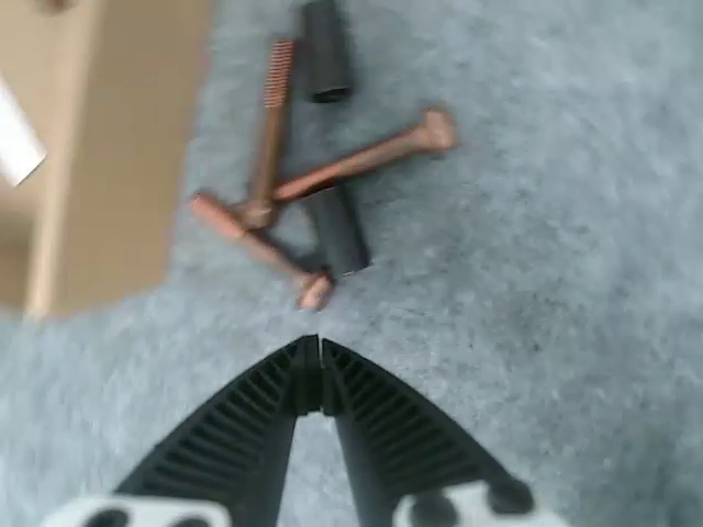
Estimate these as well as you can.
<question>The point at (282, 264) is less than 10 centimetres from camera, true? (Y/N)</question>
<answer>N.</answer>
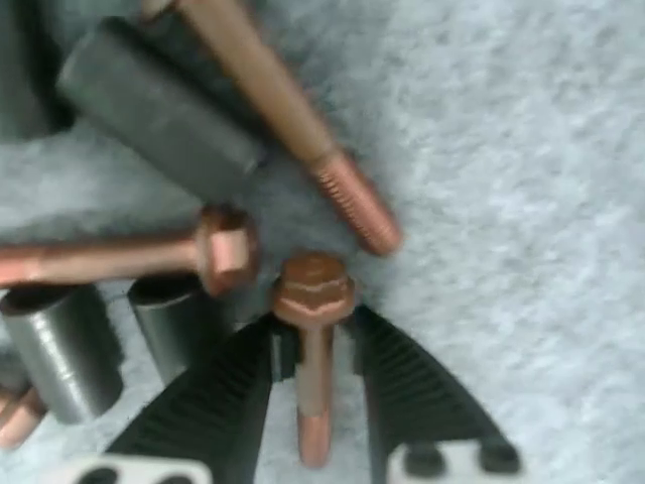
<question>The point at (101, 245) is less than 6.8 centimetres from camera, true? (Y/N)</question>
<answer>N.</answer>
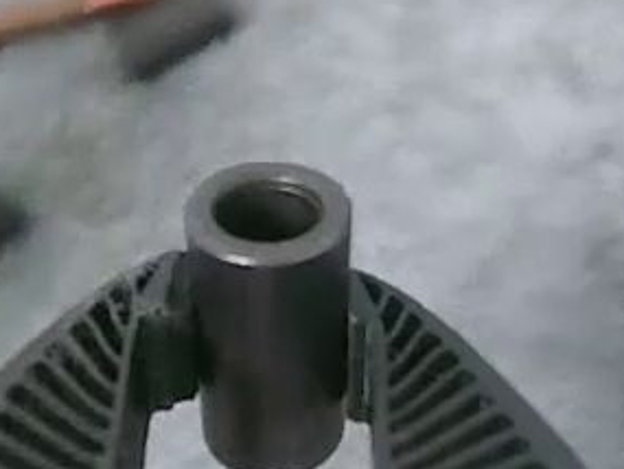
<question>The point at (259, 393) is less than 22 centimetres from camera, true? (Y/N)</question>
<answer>Y.</answer>
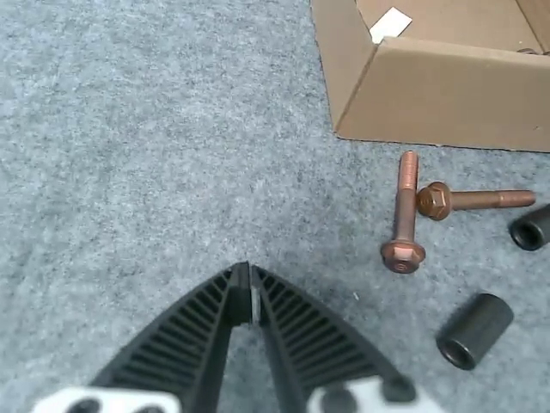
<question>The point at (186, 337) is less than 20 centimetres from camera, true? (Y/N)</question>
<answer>Y.</answer>
